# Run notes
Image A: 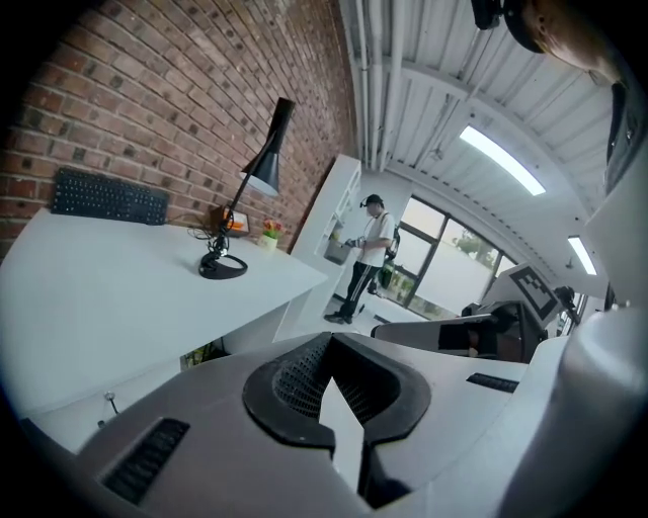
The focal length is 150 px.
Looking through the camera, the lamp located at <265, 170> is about thirty-eight centimetres away.
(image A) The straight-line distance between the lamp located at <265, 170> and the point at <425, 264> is three hundred thirteen centimetres.
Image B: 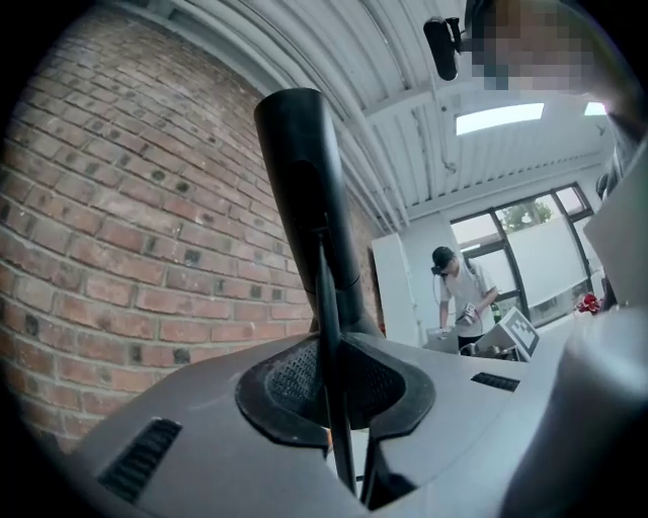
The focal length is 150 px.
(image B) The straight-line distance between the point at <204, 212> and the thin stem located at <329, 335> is forty-six centimetres.
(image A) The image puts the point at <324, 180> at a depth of one hundred sixty-four centimetres.
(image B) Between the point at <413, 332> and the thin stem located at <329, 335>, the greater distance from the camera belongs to the point at <413, 332>.
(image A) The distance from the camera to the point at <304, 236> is one hundred sixty centimetres.
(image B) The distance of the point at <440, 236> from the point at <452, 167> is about one hundred fifteen centimetres.
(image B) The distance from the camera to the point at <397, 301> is one hundred fifteen centimetres.
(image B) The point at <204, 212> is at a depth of thirty-four centimetres.
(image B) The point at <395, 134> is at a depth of one hundred twenty-four centimetres.
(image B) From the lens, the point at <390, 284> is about one hundred twenty-one centimetres away.
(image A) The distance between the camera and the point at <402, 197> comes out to two hundred forty-nine centimetres.
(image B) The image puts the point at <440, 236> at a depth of two hundred six centimetres.
